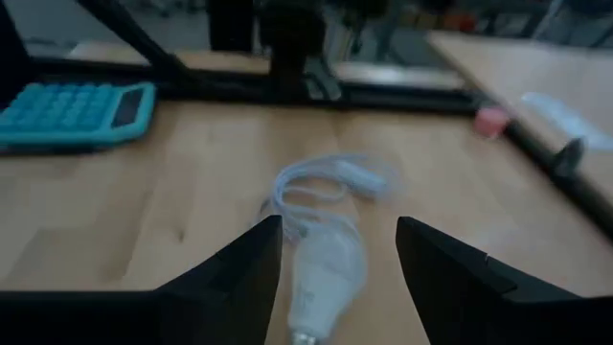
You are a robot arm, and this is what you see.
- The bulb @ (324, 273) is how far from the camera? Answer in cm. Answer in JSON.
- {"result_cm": 27.2}
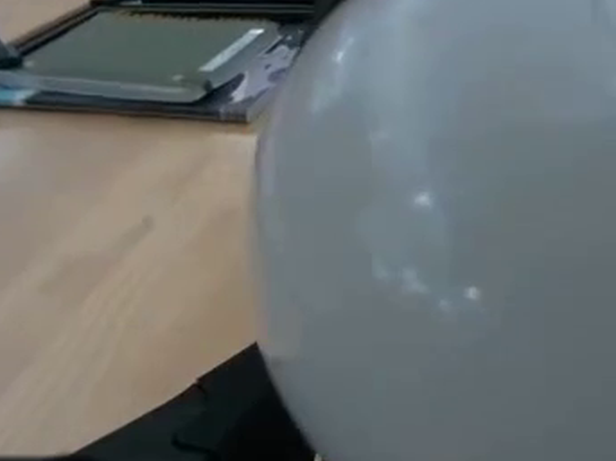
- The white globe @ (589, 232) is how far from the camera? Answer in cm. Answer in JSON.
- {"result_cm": 5.2}
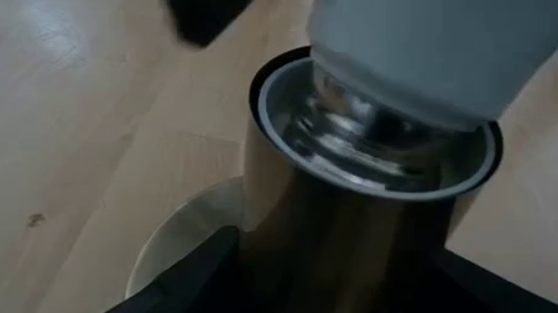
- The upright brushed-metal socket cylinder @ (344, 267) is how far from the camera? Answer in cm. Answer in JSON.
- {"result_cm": 7.0}
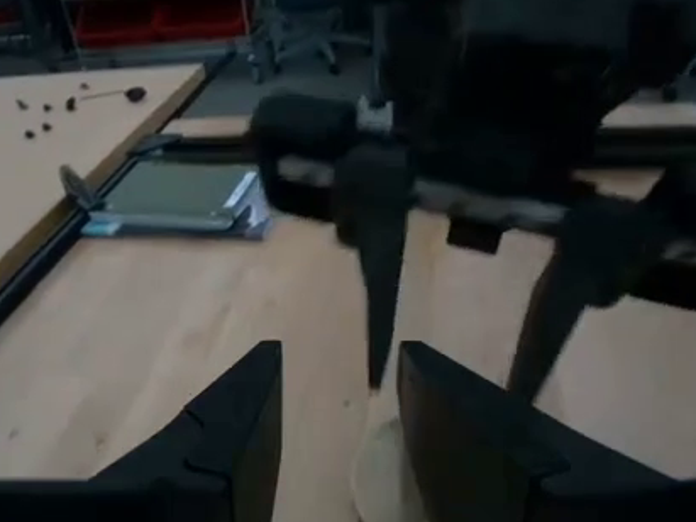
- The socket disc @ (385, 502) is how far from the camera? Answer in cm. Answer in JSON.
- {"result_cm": 32.2}
